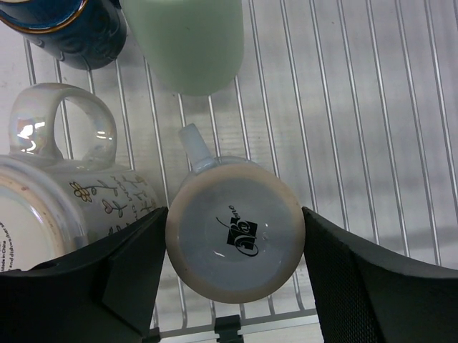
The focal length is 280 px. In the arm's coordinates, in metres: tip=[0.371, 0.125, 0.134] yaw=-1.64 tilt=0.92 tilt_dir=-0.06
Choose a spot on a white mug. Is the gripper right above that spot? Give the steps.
White mug: at (236, 226)
Where the gripper would land: (232, 209)
Offset right in the picture ≈ 0.002 m
Offset up in the picture ≈ -0.006 m
Picture right, in the arm's axes = (cos(yaw), sin(yaw)) = (cos(-1.64), sin(-1.64)) = (-0.069, -0.998)
Picture up, in the arm's axes = (-sin(yaw), cos(yaw)) = (0.998, -0.069)
Move = offset right × picture right + offset up × picture up = 0.002 × (-0.069, -0.998) + (-0.006) × (0.998, -0.069) = (-0.006, -0.002) m
Goal = tip + move = (0.371, 0.125) + (-0.006, -0.002) = (0.365, 0.123) m
Length of the move = √((-0.006)² + (-0.002)²) = 0.006 m
Lined up (within 0.02 m)? 0.006 < 0.02, so yes
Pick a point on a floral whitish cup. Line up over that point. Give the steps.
Floral whitish cup: at (61, 204)
Where the gripper would land: (232, 209)
Offset right in the picture ≈ -0.067 m
Offset up in the picture ≈ 0.005 m
Picture right, in the arm's axes = (cos(yaw), sin(yaw)) = (cos(-1.64), sin(-1.64)) = (-0.069, -0.998)
Picture up, in the arm's axes = (-sin(yaw), cos(yaw)) = (0.998, -0.069)
Move = offset right × picture right + offset up × picture up = -0.067 × (-0.069, -0.998) + 0.005 × (0.998, -0.069) = (0.010, 0.067) m
Goal = tip + move = (0.371, 0.125) + (0.010, 0.067) = (0.381, 0.192) m
Length of the move = √(0.010² + 0.067²) = 0.068 m
Lined up to begin with (within 0.02 m)? 0.068 ≥ 0.02, so no
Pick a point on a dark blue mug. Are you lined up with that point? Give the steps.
Dark blue mug: at (83, 32)
Where the gripper would land: (232, 209)
Offset right in the picture ≈ -0.096 m
Offset up in the picture ≈ 0.113 m
Picture right, in the arm's axes = (cos(yaw), sin(yaw)) = (cos(-1.64), sin(-1.64)) = (-0.069, -0.998)
Picture up, in the arm's axes = (-sin(yaw), cos(yaw)) = (0.998, -0.069)
Move = offset right × picture right + offset up × picture up = -0.096 × (-0.069, -0.998) + 0.113 × (0.998, -0.069) = (0.119, 0.088) m
Goal = tip + move = (0.371, 0.125) + (0.119, 0.088) = (0.490, 0.213) m
Length of the move = √(0.119² + 0.088²) = 0.148 m
Lined up (within 0.02 m)? 0.148 ≥ 0.02, so no
